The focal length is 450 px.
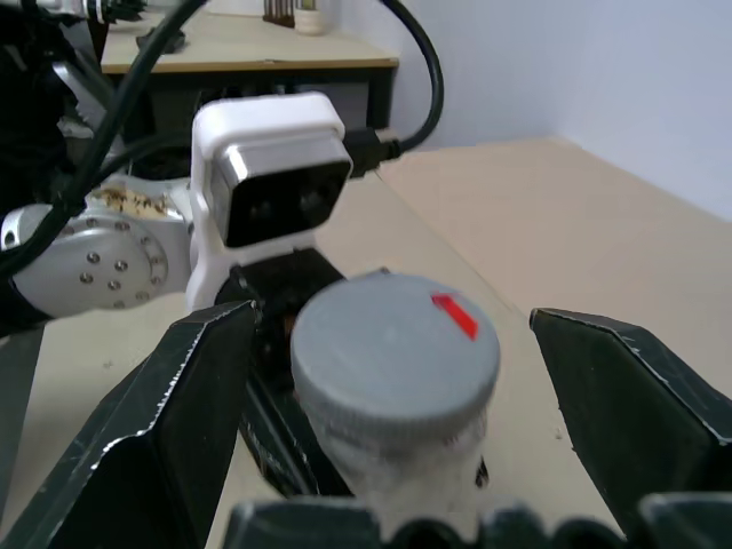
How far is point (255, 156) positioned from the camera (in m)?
0.133

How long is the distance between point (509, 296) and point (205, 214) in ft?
1.134

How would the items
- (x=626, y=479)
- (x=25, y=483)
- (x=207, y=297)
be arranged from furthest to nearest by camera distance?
(x=25, y=483) > (x=207, y=297) > (x=626, y=479)

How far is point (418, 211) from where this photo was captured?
1.875ft

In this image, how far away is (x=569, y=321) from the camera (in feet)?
0.292

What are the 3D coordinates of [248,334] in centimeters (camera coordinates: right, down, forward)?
(-2.2, 1.2, 9.3)

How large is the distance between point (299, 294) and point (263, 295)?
0.041ft

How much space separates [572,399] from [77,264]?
203 mm

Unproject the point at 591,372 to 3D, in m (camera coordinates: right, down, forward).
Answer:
(0.042, 0.018, 0.080)

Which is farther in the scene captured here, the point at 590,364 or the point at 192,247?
the point at 192,247

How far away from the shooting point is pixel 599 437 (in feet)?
0.256

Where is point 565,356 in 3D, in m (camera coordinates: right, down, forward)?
(0.042, 0.016, 0.089)

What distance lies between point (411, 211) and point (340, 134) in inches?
16.78

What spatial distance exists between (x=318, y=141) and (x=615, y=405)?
10.9 cm

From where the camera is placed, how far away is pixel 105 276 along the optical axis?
0.203m

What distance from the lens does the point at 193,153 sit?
14.2 cm

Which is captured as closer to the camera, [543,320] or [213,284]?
[543,320]

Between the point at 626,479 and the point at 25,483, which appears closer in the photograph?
the point at 626,479

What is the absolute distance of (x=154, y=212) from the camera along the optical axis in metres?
0.198

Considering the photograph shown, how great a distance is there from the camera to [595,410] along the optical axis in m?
0.079

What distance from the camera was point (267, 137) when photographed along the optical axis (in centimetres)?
13.6

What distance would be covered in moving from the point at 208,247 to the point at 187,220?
0.042 metres

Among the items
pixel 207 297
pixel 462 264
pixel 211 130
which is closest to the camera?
pixel 211 130
